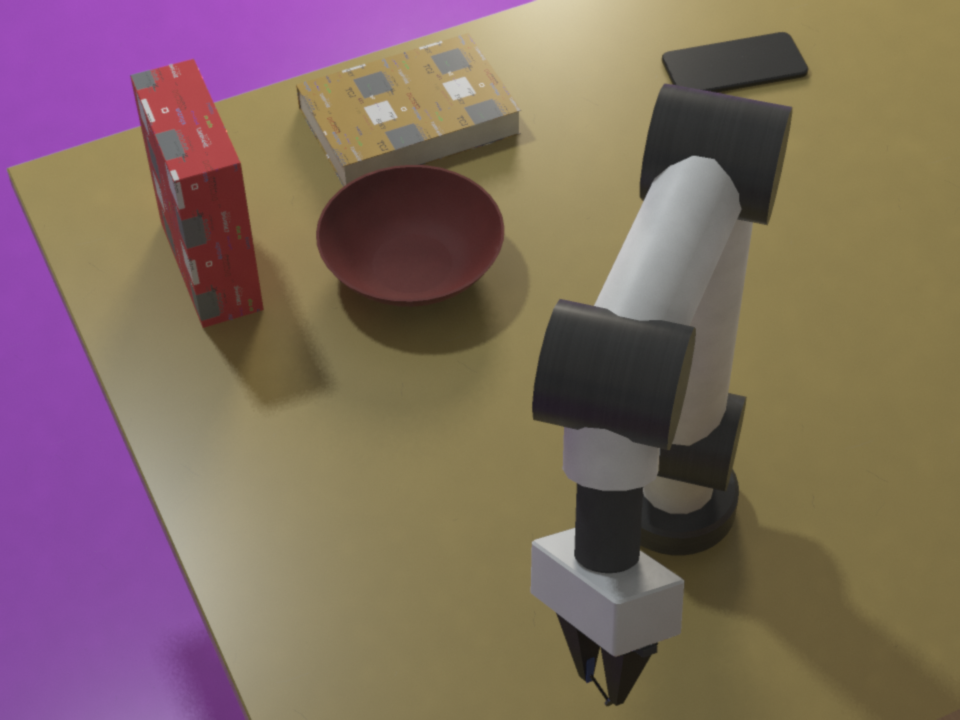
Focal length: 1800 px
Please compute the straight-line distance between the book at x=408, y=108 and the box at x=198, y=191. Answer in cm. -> about 36 cm
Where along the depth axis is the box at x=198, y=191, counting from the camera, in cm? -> about 163 cm
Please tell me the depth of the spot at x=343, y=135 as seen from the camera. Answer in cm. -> about 189 cm
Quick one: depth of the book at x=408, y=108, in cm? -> about 192 cm
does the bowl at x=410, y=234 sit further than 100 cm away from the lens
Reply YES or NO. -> YES
